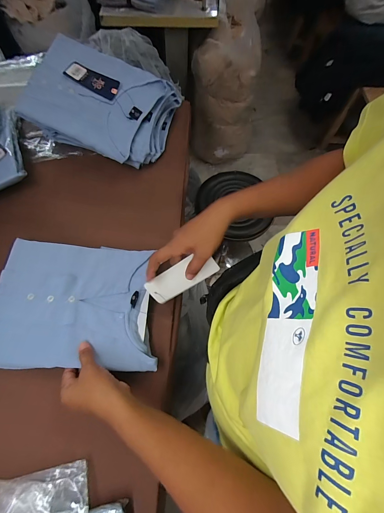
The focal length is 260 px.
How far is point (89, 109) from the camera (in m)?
0.539
